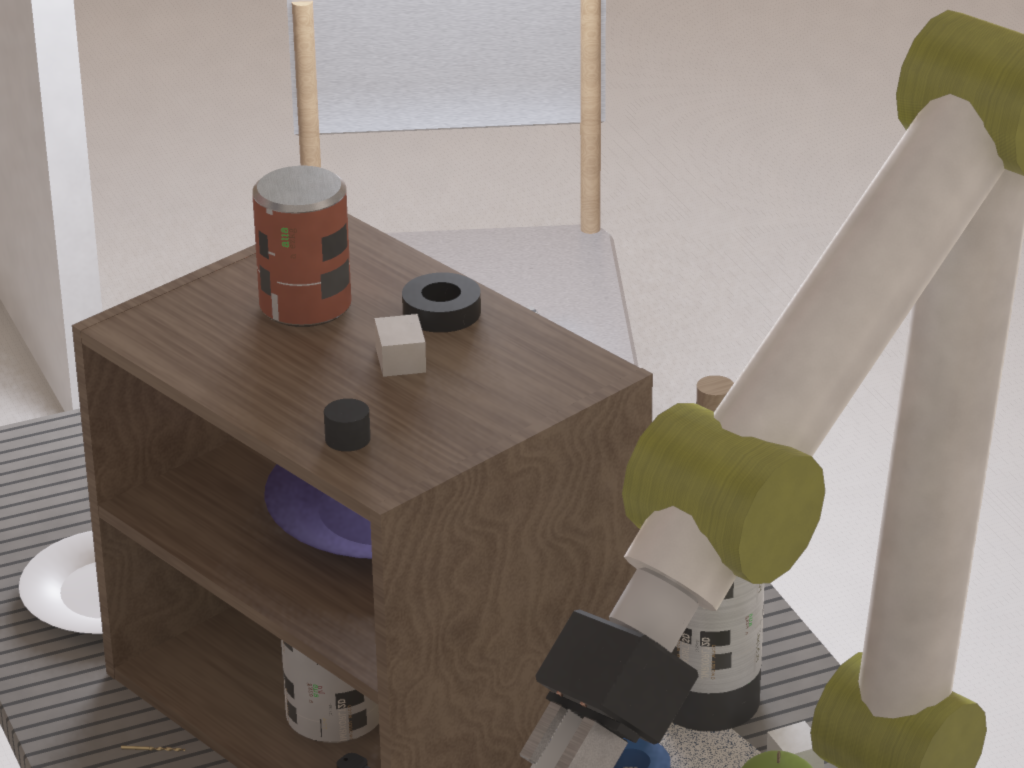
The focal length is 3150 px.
depth reading for the cylinder at pixel column 347, row 425: 2.3 m.
